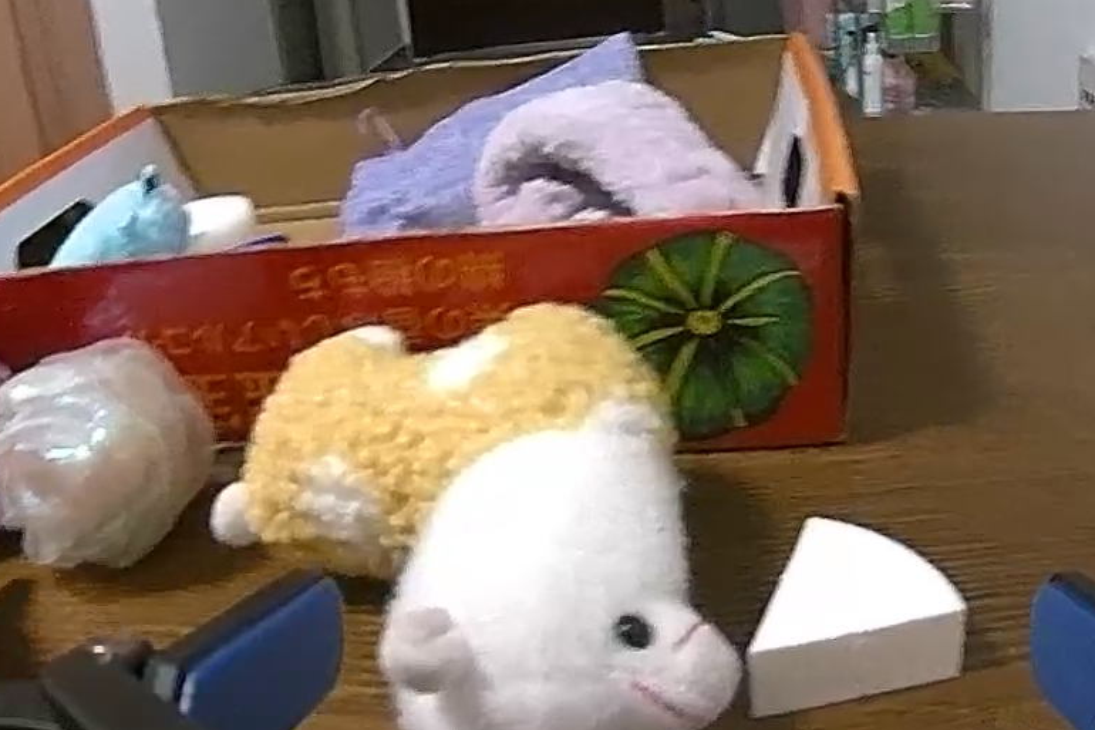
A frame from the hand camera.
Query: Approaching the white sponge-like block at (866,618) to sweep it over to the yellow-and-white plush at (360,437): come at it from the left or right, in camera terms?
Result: right
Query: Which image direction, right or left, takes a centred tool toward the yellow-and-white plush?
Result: left
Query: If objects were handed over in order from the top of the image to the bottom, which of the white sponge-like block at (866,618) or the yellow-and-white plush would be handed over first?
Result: the yellow-and-white plush
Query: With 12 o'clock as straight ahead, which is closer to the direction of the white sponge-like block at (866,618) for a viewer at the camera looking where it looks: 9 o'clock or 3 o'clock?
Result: 3 o'clock
